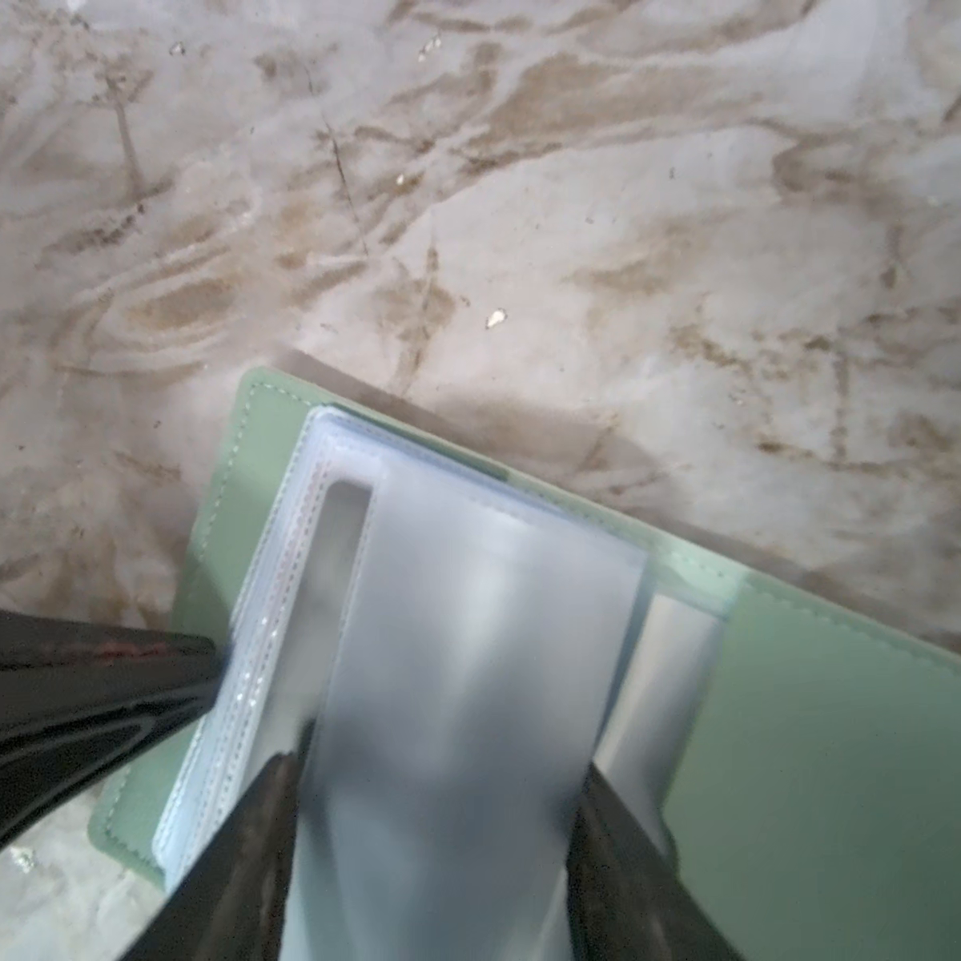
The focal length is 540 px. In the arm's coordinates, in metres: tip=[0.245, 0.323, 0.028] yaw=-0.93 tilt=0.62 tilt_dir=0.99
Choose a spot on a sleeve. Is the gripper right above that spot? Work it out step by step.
Sleeve: at (464, 623)
Where the gripper would land: (423, 782)
Gap right in the picture ≈ 0.009 m
Gap up in the picture ≈ 0.027 m
Picture right, in the arm's axes = (cos(yaw), sin(yaw)) = (cos(-0.93), sin(-0.93)) = (0.598, -0.802)
Picture up, in the arm's axes = (-sin(yaw), cos(yaw)) = (0.802, 0.598)
Move = gap right * picture right + gap up * picture up = 0.009 * (0.598, -0.802) + 0.027 * (0.802, 0.598) = (0.027, 0.009) m
Target = tip + move = (0.245, 0.323) + (0.027, 0.009) = (0.272, 0.332) m
Distance to move = sqrt(0.027^2 + 0.009^2) = 0.028 m
Lined up (within 0.02 m)? 0.028 >= 0.02, so no
